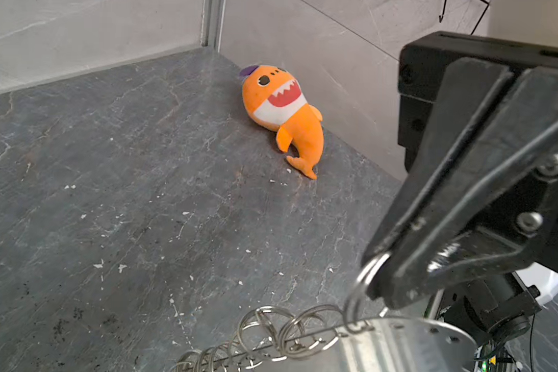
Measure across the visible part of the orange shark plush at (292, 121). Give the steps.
Actual size ≈ 21.1 cm
Edges: (247, 67), (321, 155)
Size in pixels = √((321 - 247)² + (155 - 67)²) = 115 px
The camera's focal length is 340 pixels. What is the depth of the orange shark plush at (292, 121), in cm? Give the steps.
Distance from the camera = focal length × actual size / size in pixels = 340 × 21.1 / 115 = 62.4 cm
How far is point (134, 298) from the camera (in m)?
0.396
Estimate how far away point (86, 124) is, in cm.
54.0
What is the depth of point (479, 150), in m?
0.093
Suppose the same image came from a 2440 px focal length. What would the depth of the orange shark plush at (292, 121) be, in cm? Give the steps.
Distance from the camera = focal length × actual size / size in pixels = 2440 × 21.1 / 115 = 447.7 cm
